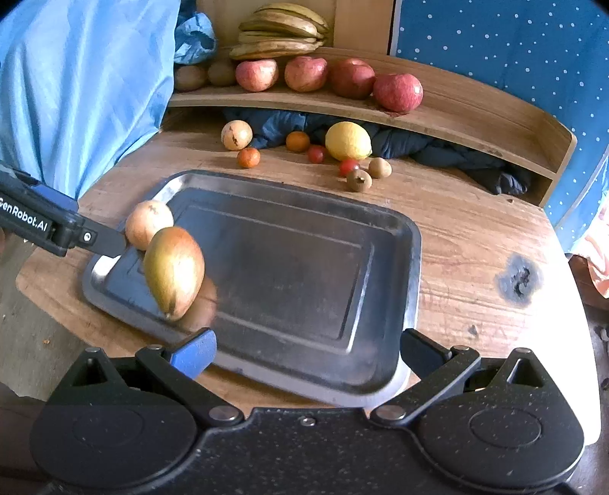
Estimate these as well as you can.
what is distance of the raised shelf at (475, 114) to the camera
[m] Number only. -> 0.363
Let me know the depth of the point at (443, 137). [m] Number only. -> 0.325
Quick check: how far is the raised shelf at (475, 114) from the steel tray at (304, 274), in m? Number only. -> 0.395
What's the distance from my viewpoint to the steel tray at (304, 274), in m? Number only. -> 0.247
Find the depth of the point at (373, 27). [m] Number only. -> 0.320
